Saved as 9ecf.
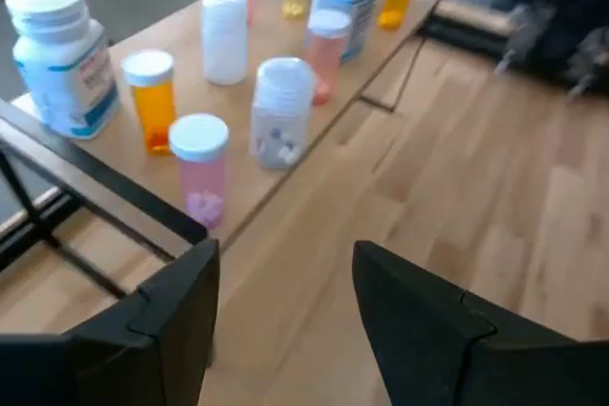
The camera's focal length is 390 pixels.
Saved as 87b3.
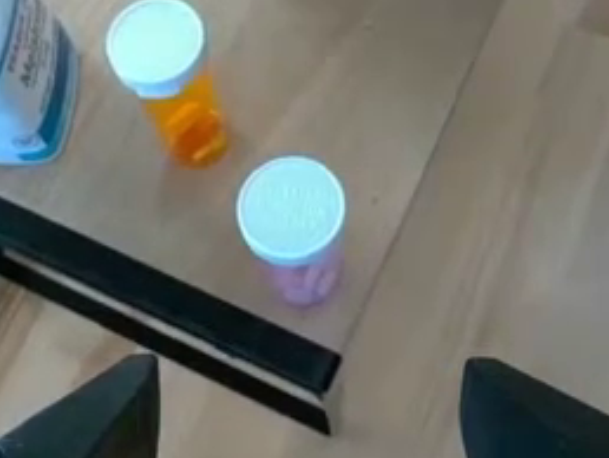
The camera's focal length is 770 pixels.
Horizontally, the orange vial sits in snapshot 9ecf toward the left.
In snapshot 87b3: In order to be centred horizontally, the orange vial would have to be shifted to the right.
